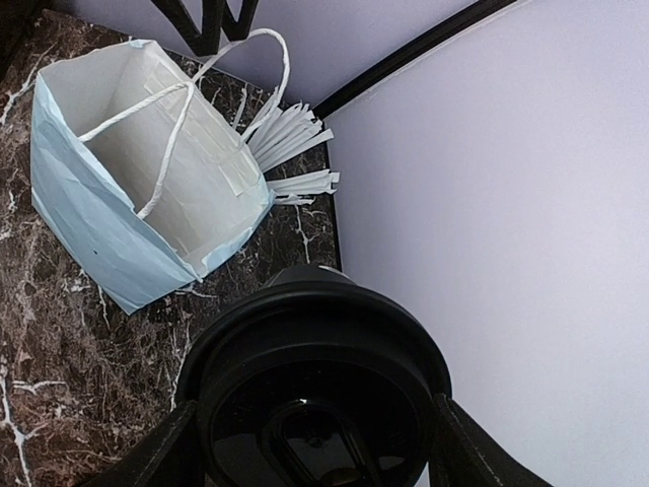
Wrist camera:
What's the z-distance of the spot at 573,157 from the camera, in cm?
approx. 44.9 cm
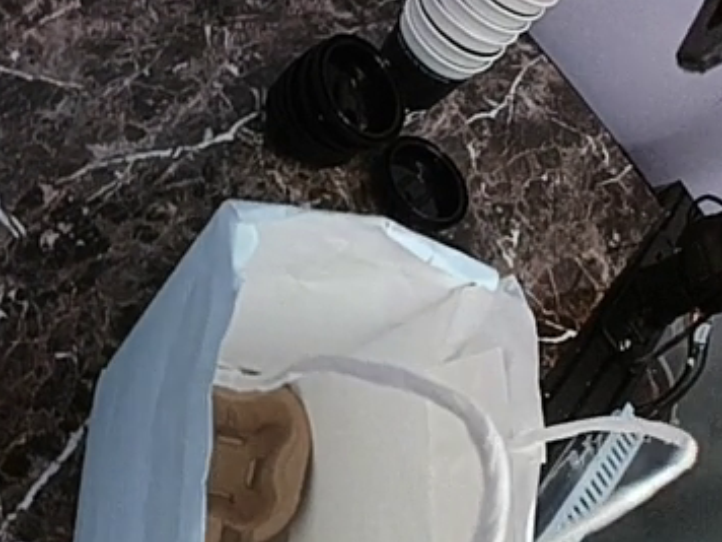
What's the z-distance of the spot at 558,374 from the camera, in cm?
approx. 61.9 cm
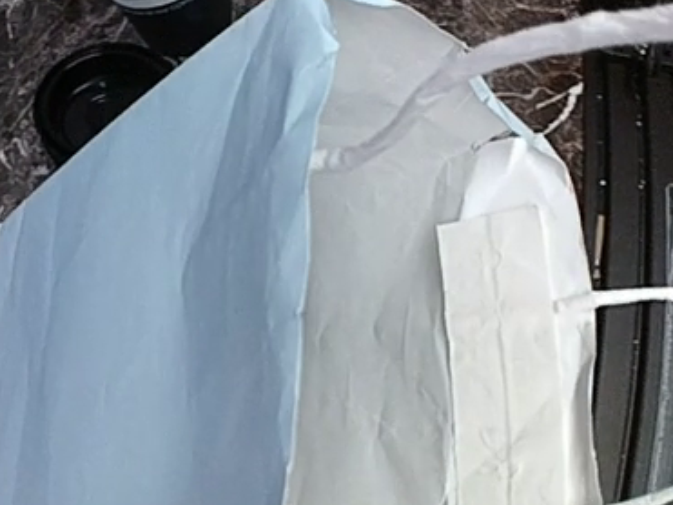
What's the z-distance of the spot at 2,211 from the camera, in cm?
approx. 41.6 cm
